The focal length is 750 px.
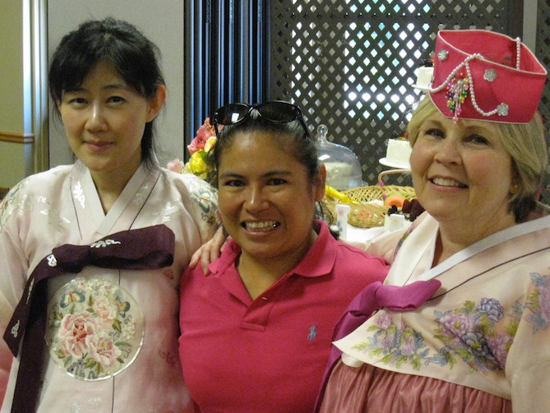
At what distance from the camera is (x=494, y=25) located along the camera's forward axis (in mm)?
4162

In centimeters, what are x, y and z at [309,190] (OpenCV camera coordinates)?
(7, -3, 141)

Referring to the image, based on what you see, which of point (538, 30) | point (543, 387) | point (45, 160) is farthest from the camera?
point (45, 160)

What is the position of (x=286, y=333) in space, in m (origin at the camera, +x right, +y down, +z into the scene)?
(0.02, 0.23, 1.33)

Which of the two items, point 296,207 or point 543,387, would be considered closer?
point 543,387

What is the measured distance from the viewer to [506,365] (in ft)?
3.46

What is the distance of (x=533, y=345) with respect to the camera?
1030 millimetres

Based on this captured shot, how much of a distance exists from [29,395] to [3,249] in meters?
0.29

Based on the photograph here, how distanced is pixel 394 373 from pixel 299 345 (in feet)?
0.66

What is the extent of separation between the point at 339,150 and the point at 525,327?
296cm

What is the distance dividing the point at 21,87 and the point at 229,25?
257 centimetres

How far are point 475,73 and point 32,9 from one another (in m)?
5.92

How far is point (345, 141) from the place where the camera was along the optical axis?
4.75 meters

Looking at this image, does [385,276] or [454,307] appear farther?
[385,276]

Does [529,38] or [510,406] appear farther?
[529,38]

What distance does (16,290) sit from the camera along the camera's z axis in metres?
1.49

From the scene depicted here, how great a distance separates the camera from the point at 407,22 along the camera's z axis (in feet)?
14.5

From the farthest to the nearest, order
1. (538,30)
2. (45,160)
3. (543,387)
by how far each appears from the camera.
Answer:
(45,160) > (538,30) > (543,387)

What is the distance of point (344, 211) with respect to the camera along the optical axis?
9.03ft

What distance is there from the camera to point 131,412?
1.40 m

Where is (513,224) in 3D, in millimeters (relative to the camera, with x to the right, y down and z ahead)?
(363, 27, 1133)

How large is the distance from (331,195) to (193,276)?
168cm

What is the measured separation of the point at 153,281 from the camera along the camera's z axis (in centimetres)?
147
